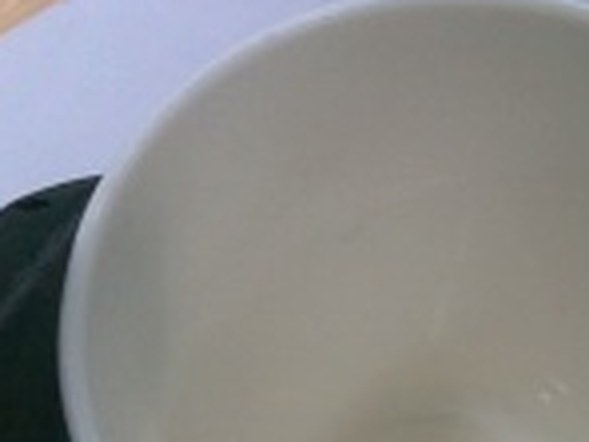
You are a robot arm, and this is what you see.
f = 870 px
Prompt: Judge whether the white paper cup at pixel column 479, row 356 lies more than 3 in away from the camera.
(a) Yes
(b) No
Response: (a) Yes

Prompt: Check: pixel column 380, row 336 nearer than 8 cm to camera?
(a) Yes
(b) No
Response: (b) No

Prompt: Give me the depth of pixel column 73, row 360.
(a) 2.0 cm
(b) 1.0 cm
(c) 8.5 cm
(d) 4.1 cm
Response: (c) 8.5 cm

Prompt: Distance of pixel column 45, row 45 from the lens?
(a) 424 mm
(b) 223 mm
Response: (a) 424 mm

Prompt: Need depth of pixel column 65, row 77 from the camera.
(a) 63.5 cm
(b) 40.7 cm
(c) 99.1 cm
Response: (b) 40.7 cm

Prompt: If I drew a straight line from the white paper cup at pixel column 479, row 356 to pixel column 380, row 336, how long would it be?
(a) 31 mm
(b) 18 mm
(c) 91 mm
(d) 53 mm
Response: (b) 18 mm

